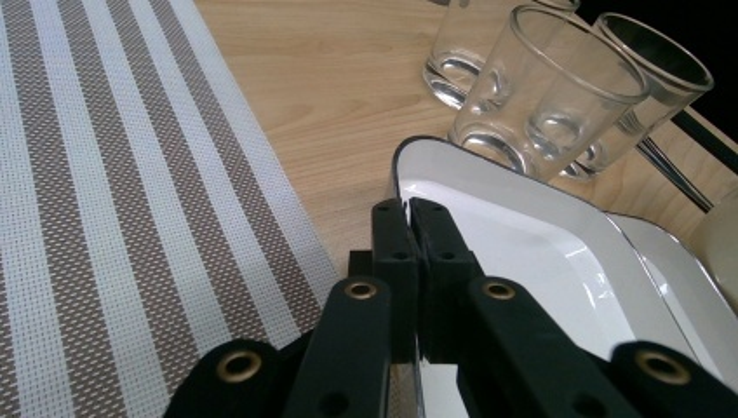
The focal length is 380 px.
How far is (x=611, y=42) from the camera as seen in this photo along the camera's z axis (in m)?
0.198

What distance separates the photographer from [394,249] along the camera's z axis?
8.4 cm

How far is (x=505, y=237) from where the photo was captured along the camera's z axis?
197mm

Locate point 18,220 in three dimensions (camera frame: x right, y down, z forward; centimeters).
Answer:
(-12.5, 0.3, 13.3)

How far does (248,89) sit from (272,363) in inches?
7.35

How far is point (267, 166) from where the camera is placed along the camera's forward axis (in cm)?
18.3

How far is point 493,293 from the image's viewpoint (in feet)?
0.237

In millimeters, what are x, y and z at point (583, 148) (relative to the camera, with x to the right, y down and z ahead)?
(106, -31, 186)

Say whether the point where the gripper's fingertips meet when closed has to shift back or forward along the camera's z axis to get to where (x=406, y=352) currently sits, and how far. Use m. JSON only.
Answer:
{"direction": "back", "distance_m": 0.033}

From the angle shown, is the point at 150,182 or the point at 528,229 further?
the point at 528,229

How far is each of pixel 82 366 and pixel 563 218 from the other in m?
0.218

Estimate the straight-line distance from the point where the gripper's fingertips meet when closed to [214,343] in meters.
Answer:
0.076

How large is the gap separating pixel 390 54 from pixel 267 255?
7.65 inches

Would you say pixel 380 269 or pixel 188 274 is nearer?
pixel 380 269

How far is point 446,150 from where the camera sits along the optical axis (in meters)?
0.176

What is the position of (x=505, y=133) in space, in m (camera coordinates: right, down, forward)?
(0.066, -0.038, 0.185)

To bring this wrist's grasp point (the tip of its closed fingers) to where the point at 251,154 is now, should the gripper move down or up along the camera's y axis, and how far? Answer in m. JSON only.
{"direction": "up", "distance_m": 0.035}

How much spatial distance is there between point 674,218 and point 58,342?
35.7 cm

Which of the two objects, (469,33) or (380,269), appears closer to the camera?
(380,269)

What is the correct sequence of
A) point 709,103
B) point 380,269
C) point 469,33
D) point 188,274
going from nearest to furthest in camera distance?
point 380,269 → point 188,274 → point 469,33 → point 709,103

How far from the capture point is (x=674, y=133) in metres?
0.368

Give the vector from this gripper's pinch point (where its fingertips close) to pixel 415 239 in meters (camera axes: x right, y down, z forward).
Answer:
(0.002, 0.000, -0.017)

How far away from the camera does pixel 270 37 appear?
248 mm

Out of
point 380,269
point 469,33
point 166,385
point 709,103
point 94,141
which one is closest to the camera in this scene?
point 380,269

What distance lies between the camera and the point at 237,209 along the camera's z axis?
6.46 inches

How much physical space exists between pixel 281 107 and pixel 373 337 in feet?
0.581

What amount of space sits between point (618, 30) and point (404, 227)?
0.753 feet
